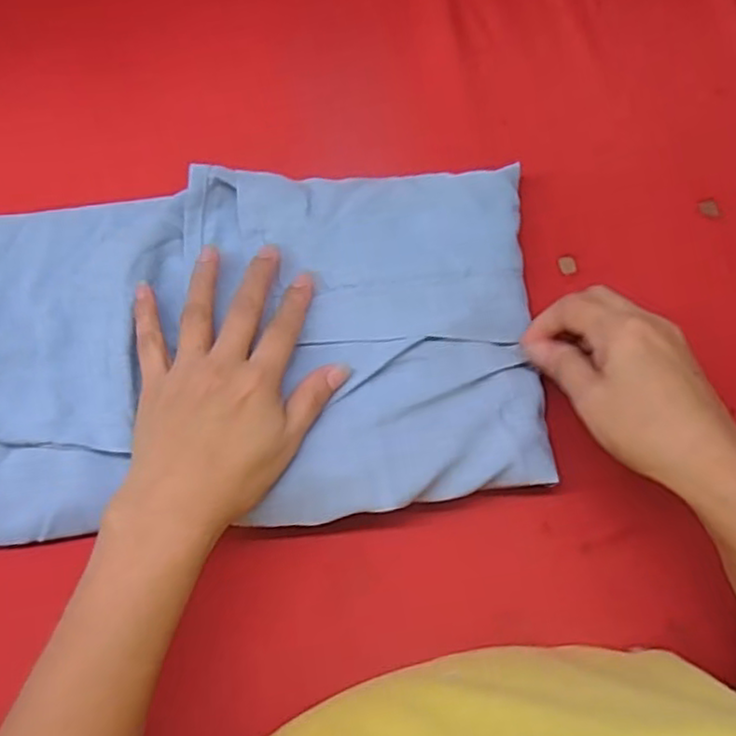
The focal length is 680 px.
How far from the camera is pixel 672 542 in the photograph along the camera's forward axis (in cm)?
38.8

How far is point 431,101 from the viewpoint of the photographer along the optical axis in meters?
0.451

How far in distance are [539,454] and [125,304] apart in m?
0.248

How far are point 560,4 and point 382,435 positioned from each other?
334 millimetres

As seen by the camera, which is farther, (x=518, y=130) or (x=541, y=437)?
(x=518, y=130)

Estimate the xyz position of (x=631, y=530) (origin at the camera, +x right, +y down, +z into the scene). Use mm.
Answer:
(148, 91, 394)

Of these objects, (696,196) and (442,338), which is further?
(696,196)

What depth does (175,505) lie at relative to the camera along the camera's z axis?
12.53 inches

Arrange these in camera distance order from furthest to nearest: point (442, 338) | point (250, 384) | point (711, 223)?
point (711, 223) > point (442, 338) > point (250, 384)

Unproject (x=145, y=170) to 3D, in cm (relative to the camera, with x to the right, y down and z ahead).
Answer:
(-15.1, -13.4, 44.7)

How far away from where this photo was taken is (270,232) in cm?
41.2

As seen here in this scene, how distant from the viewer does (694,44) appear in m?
0.475

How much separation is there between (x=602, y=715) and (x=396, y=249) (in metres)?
0.254

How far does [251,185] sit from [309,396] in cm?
14.1

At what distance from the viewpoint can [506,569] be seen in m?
0.402

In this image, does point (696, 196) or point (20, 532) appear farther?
point (696, 196)

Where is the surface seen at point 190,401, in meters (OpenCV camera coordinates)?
(-0.091, 0.017, 0.343)

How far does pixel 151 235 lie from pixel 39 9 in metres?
0.207

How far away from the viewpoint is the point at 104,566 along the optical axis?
1.005ft

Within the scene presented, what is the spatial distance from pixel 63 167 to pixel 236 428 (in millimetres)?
242

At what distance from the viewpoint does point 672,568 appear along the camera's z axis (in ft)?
1.274

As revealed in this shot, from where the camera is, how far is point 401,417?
1.246 ft

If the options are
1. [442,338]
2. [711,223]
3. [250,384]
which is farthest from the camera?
[711,223]
